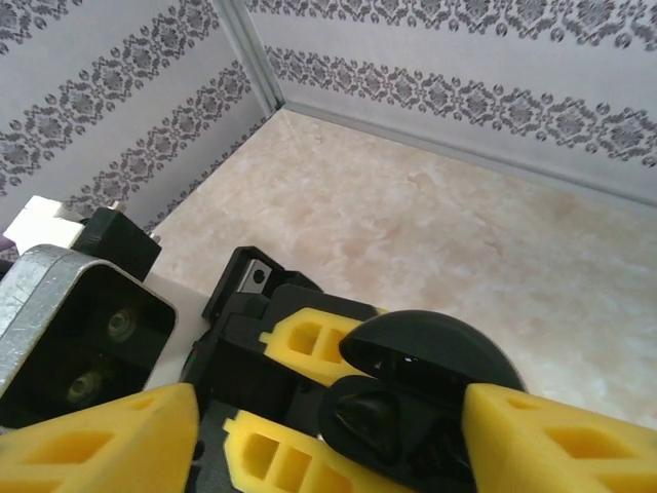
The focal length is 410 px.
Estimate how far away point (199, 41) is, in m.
0.71
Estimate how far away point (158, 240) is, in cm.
68.3
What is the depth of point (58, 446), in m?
0.07
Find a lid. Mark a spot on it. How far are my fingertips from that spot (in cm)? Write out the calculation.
Where the fingertips would meet: pixel (331, 403), depth ≈ 9.3 cm
Lid: pixel (425, 351), depth ≈ 9.2 cm
Ahead = object depth - fingertip depth = 9.2 - 9.3 = -0.1 cm
Right of the fingertips ≈ 2.1 cm
Down from the fingertips ≈ -1.2 cm
Distance = √(ahead² + right² + down²) = √((-0.1)² + 2.1² + (-1.2)²) = 2.4 cm
